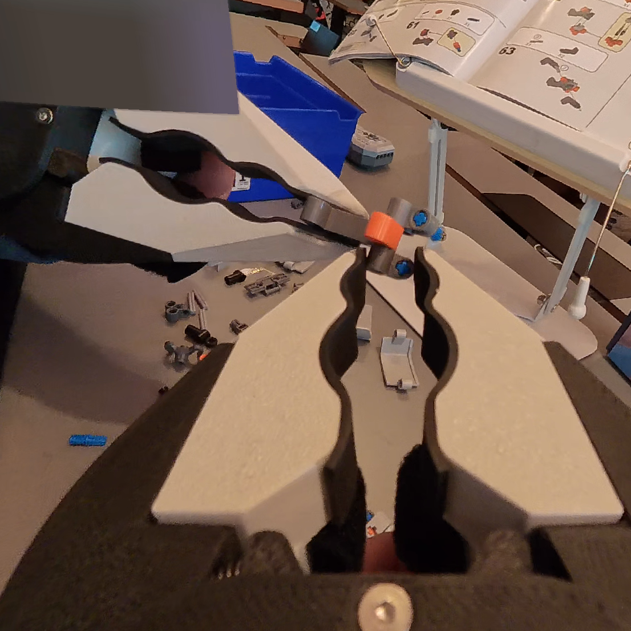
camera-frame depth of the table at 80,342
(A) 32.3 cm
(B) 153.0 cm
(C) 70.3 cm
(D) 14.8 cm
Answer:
A
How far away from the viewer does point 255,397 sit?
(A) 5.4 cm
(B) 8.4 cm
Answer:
B
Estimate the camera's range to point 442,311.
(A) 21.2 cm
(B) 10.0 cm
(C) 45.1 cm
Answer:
B
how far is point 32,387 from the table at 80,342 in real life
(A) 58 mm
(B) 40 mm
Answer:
B
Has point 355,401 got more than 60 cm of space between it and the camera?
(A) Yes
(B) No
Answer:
B
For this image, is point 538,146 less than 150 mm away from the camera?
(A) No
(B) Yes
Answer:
A
